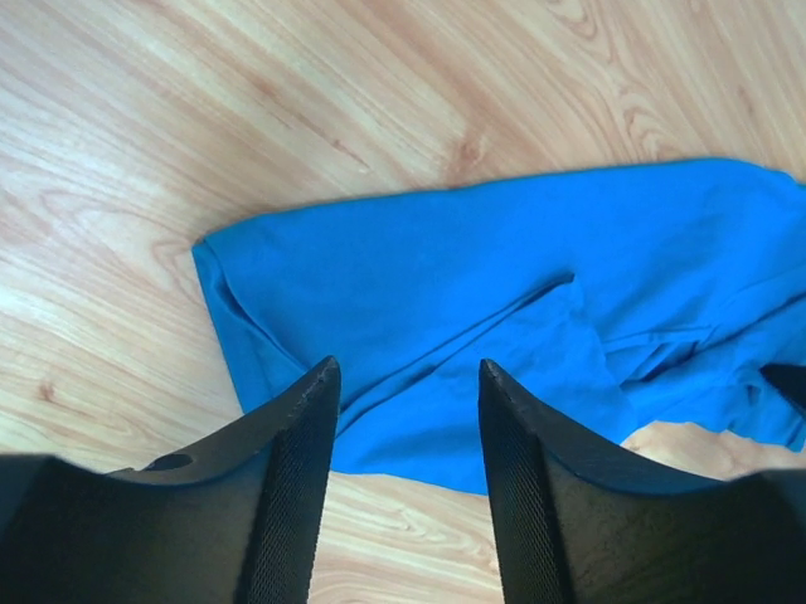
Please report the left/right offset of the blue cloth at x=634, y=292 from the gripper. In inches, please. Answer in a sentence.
It comes to 5.9 inches to the right.
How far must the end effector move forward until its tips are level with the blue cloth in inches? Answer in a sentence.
I'd say 5.5 inches.
